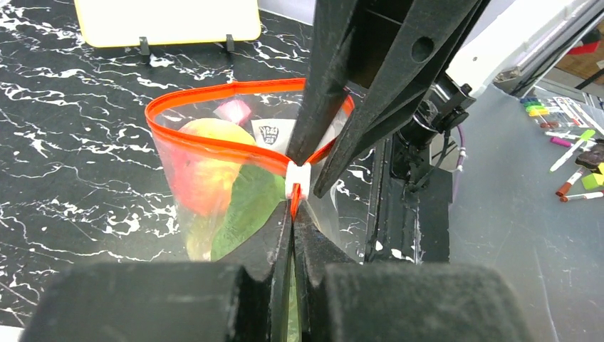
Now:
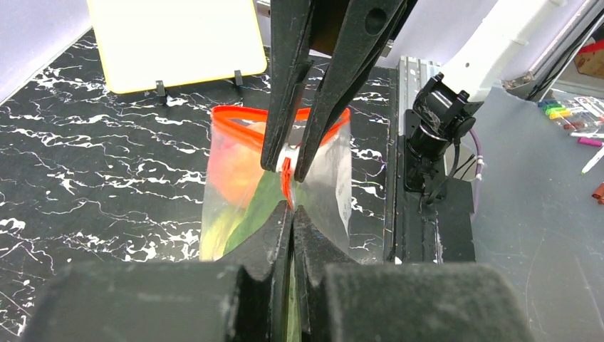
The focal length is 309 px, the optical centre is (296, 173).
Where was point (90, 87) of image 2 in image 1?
[61, 35]
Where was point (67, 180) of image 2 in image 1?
[38, 141]
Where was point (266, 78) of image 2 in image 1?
[259, 45]
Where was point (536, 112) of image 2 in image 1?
[518, 108]
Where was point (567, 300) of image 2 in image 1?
[522, 287]
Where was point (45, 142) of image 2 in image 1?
[10, 95]
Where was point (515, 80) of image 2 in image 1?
[502, 73]
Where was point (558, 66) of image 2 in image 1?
[545, 65]
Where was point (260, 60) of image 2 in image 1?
[254, 25]
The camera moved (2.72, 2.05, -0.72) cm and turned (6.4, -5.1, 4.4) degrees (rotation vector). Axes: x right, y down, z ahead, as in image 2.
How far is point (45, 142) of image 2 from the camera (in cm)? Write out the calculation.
Match in image 1: (10, 95)
Lens distortion: small
Without the rotation = (10, 95) rotated by (-6.4, 5.1, -4.4) degrees = (58, 154)
Disparity in x = 58 - 45 = 13 px
Pixels from centre = 58 - 296 = -238 px
Depth = (focal length * move right - pixels from centre * move ahead) / disparity = (309 * 2.72 - (-238) * (-0.72)) / 13 = (840.48 - 171.36) / 13 = 669.12 / 13 = 51.5 cm
